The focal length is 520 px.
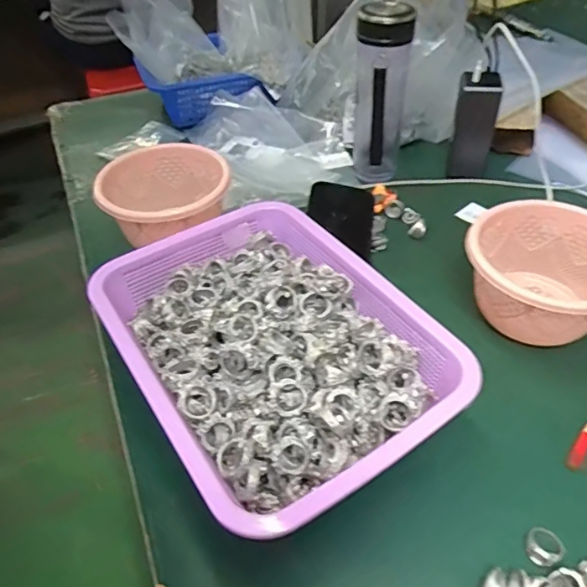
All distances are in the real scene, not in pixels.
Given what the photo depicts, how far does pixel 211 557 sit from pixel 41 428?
1.148 m

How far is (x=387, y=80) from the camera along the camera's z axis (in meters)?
0.623

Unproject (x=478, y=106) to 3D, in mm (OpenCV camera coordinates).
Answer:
(233, -236, 650)

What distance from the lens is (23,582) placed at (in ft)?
3.518

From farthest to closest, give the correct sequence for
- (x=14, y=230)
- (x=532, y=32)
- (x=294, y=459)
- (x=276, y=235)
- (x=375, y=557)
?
(x=14, y=230) → (x=532, y=32) → (x=276, y=235) → (x=375, y=557) → (x=294, y=459)

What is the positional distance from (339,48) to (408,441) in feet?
1.958

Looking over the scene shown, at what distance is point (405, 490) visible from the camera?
16.95 inches

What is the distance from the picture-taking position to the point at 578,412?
0.449 m

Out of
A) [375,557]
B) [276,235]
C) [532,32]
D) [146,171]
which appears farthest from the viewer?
[532,32]

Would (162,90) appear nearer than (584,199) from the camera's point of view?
No

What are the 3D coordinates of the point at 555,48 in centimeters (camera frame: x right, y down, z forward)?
(48.9, -45.8, 96.3)

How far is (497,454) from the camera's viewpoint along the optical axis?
42.5 centimetres

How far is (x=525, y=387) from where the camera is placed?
1.552 feet

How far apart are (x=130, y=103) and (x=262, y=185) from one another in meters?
0.322

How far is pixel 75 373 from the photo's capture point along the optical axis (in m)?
1.406

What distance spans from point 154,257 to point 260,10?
0.583m

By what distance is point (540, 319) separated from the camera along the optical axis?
455mm

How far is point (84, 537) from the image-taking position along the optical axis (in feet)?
3.702

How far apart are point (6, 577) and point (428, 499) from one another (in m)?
1.043

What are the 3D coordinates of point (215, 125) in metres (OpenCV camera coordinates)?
(-0.123, -0.267, 0.820)

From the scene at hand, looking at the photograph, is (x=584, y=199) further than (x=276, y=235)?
Yes

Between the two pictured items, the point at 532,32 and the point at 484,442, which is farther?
the point at 532,32

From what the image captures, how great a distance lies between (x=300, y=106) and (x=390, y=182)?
0.188m
